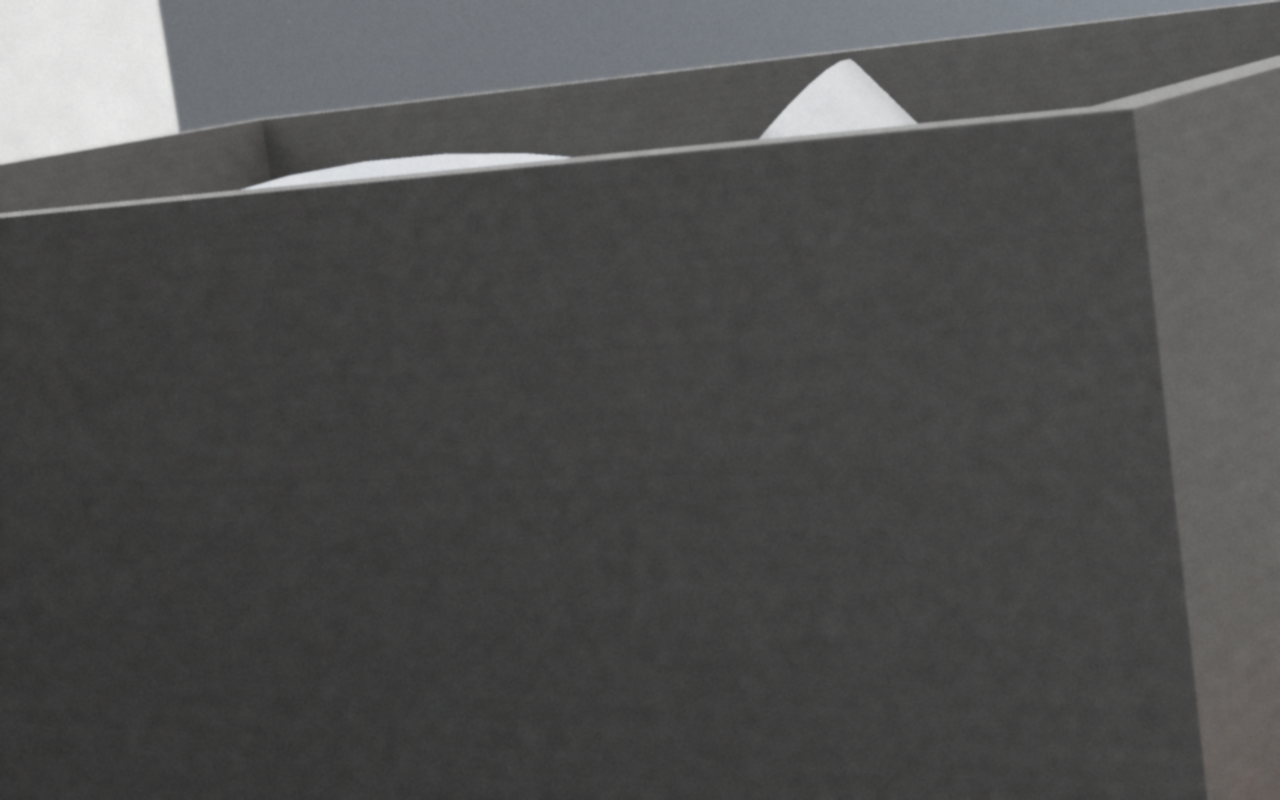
Quick one: depth of point (1197, 729) in inches?
Answer:
13.1 inches
Quick one: depth of point (1192, 111) in inches?
Answer:
13.3 inches
Quick one: depth of point (141, 719) in inches?
Answer:
17.1 inches
Quick one: depth of point (350, 712) in inches?
Answer:
16.1 inches
Quick one: depth of point (445, 325) in inches?
Answer:
15.1 inches
